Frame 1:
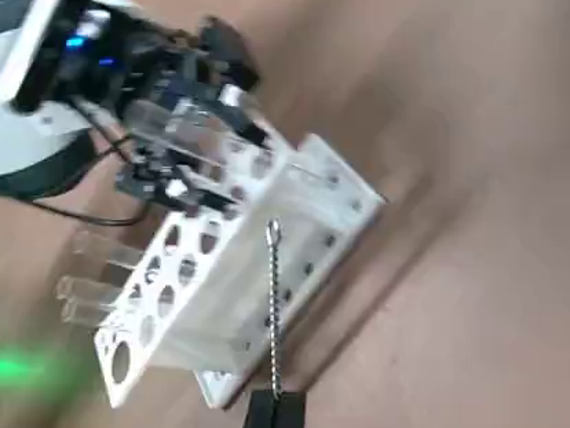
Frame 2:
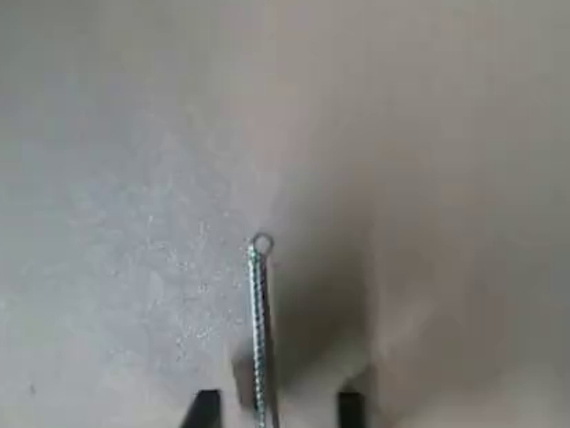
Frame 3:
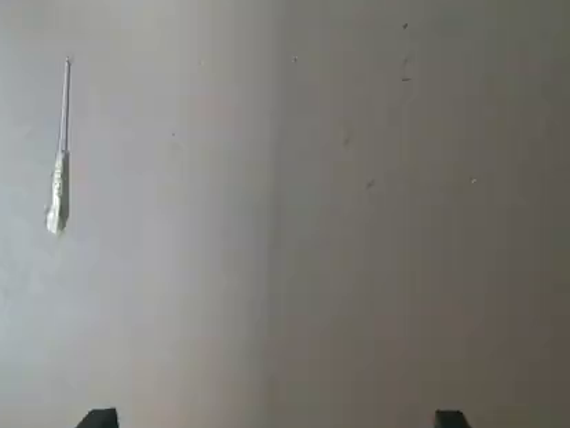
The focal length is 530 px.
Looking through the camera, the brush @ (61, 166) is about 612 millimetres away.
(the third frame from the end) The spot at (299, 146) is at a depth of 460 millimetres.
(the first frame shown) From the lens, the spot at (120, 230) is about 673 millimetres away.
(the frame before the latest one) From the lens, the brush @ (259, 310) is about 154 millimetres away.
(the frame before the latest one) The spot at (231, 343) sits 160 millimetres from the camera.
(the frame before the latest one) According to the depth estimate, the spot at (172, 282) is 160 millimetres from the camera.
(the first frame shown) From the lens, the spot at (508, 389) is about 275 millimetres away.
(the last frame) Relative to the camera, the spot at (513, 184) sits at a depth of 568 millimetres.
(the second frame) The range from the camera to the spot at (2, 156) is 167 millimetres.
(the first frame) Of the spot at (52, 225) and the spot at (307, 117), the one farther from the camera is the spot at (52, 225).
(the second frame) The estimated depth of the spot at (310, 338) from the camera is 152 millimetres.
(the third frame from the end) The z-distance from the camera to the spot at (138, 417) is 520 millimetres.
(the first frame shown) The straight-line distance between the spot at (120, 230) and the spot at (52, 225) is 230 millimetres.
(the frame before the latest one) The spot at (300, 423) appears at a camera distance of 160 millimetres.
